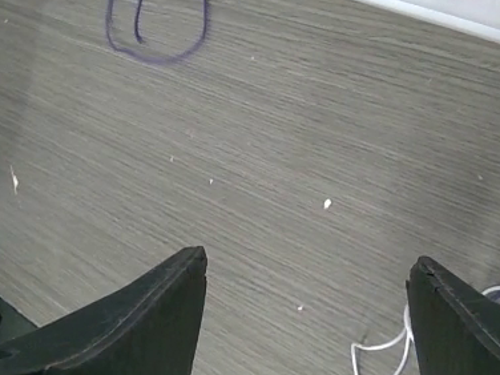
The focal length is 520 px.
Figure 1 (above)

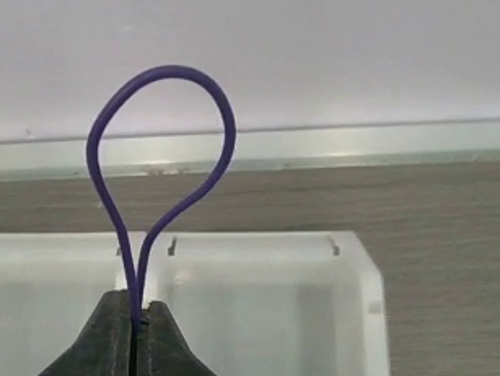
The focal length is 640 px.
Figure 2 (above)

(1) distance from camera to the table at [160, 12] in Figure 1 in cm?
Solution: 34.6 centimeters
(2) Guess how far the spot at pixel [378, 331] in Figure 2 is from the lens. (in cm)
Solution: 31.4 centimeters
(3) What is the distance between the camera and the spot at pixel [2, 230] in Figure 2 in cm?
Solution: 40.6 centimeters
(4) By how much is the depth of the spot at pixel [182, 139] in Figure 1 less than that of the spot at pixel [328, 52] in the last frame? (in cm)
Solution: 5.2 centimeters
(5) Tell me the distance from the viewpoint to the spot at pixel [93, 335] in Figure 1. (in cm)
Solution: 8.8 centimeters
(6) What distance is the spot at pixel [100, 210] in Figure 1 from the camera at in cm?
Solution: 38.5 centimeters
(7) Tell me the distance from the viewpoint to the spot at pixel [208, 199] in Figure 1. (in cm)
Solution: 32.8 centimeters
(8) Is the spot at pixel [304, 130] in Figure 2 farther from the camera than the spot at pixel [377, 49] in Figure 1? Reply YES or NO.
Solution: YES
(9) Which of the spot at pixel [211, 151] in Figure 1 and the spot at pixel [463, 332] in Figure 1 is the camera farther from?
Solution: The spot at pixel [211, 151] in Figure 1
